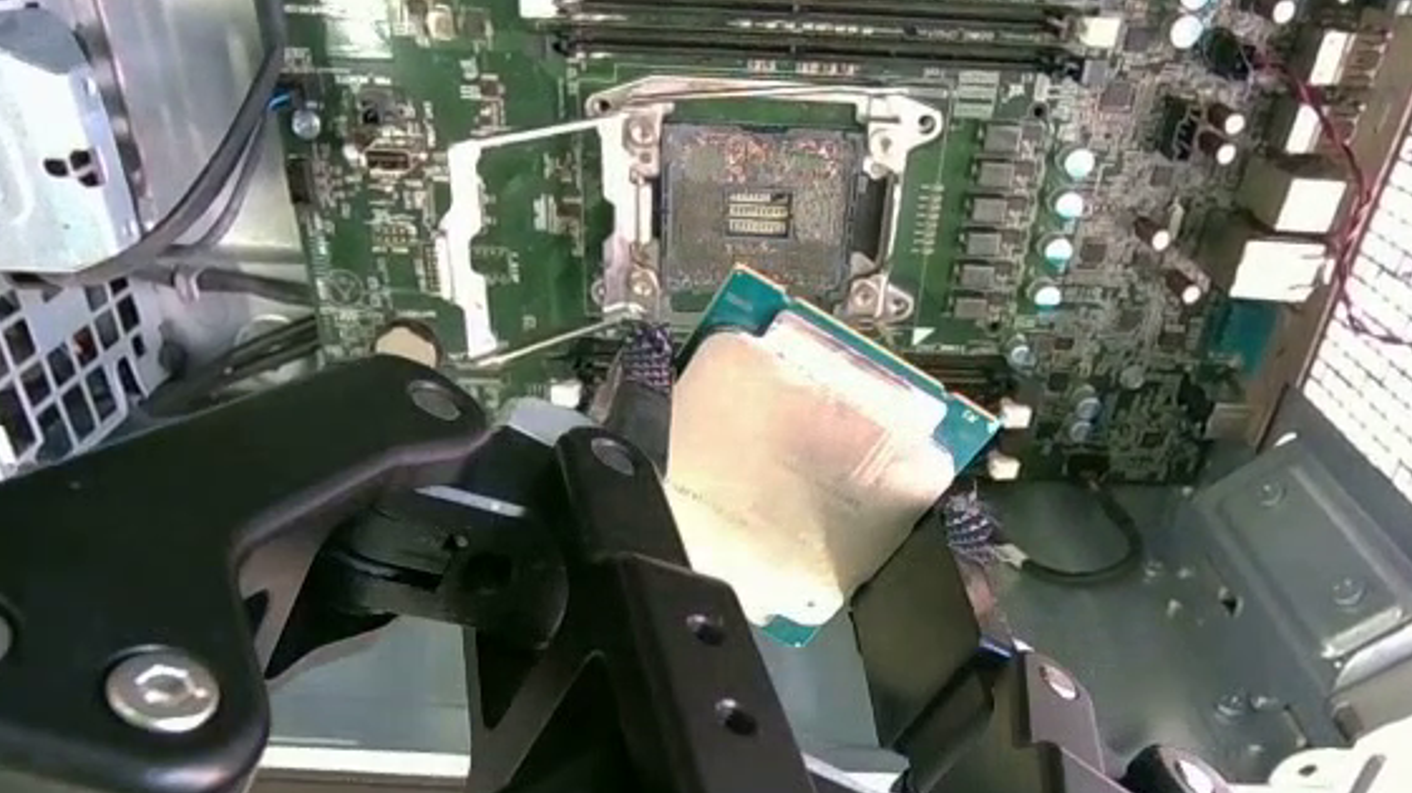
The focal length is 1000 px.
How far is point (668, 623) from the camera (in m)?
0.085
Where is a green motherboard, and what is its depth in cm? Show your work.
Location: (950, 137)
Endpoints: (298, 212), (1227, 212)
Apparent span = 1227 - 298 = 929 px
True span: about 28.2 cm
Depth = focal length * true span / apparent span = 1000 * 28.2 / 929 = 30.4 cm
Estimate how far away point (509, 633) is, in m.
0.109
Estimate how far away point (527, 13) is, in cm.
25.7
